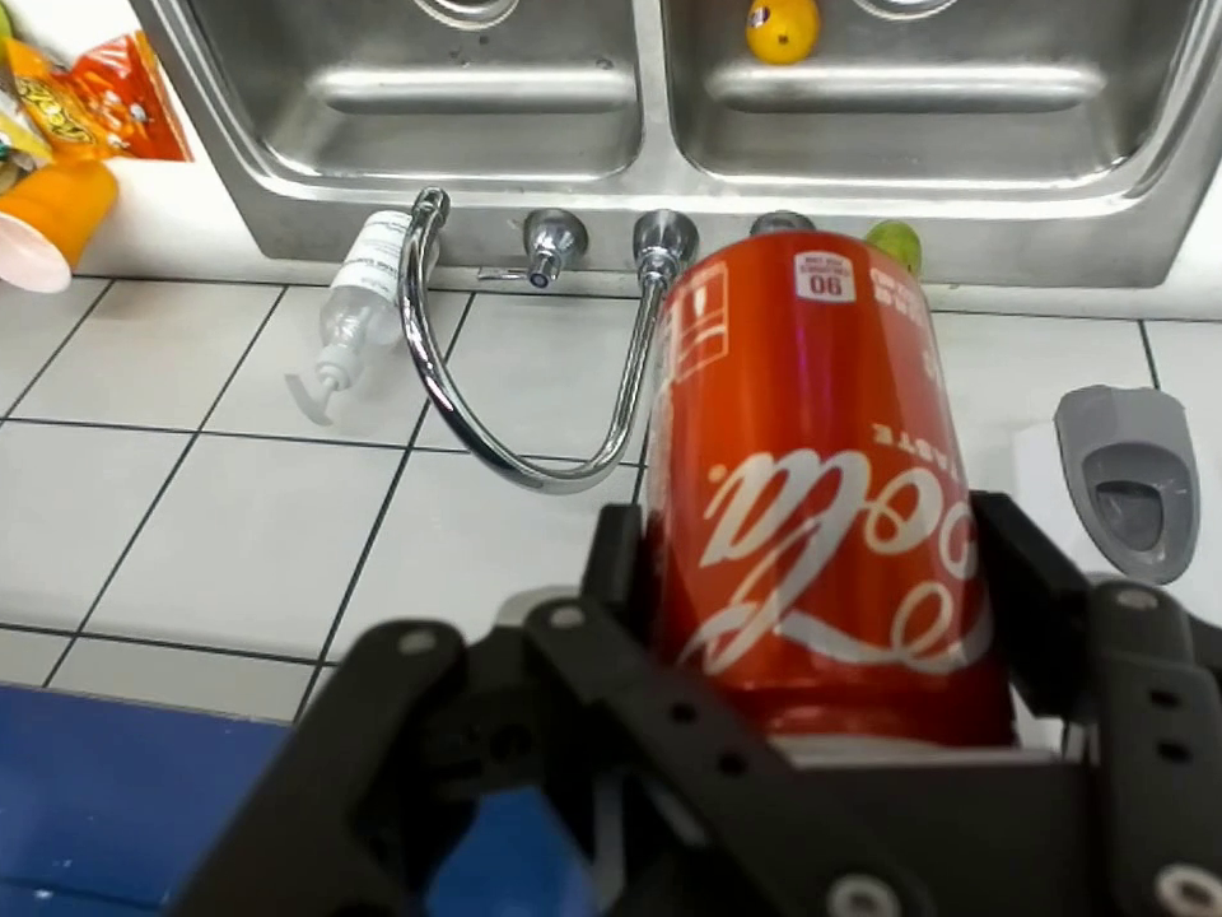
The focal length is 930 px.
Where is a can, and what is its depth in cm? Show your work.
Location: (815, 383)
Edges: (652, 532), (962, 472)
Size in the image = sqrt((962 - 652)^2 + (532 - 472)^2) = 316 px
Actual size: about 5.1 cm
Depth = focal length * actual size / size in the image = 930 * 5.1 / 316 = 15.0 cm
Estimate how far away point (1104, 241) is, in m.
0.750
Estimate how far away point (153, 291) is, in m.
0.973
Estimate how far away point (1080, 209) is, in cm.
73.2
